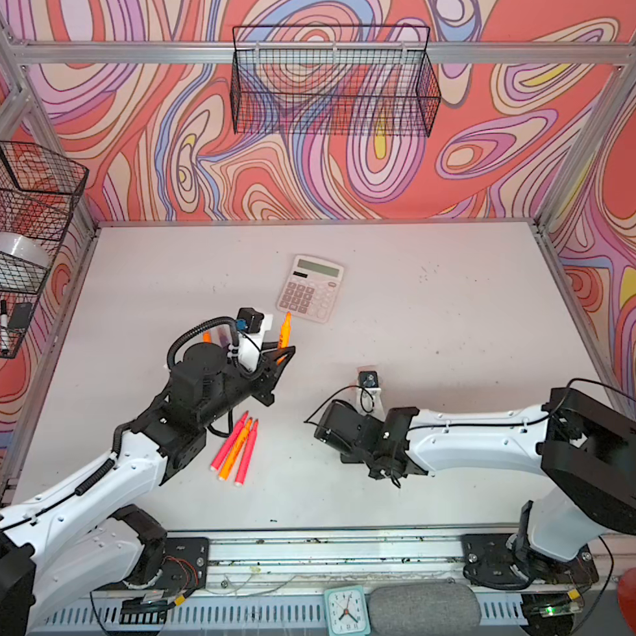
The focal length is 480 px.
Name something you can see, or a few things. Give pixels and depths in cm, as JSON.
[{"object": "orange pen in bundle", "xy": [242, 435], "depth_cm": 86.9}, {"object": "silver tape roll", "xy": [7, 261], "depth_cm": 70.9}, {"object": "aluminium base rail", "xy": [277, 583], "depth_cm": 73.5}]
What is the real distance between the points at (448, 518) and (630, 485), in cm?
40.2
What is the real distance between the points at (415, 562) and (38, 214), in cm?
83.9
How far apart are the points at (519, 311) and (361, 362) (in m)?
0.393
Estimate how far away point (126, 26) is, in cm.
90.5
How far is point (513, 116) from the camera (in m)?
1.069
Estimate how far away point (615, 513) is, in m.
0.447
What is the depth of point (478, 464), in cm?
55.1
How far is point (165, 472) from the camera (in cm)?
58.3
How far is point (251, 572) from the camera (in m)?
0.739
